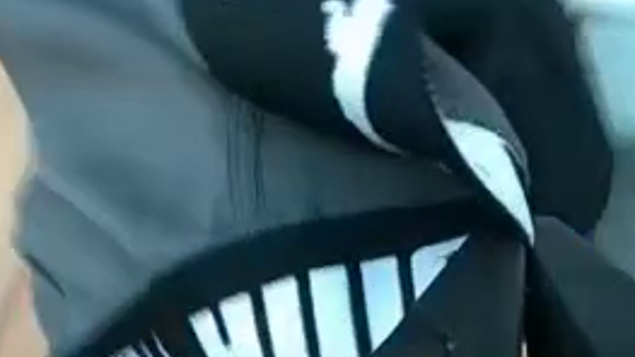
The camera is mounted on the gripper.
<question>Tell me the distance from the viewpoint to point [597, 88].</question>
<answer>338 millimetres</answer>
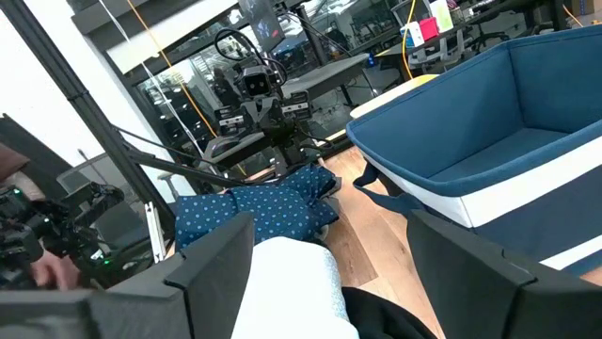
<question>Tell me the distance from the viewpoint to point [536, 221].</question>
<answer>200 millimetres</answer>
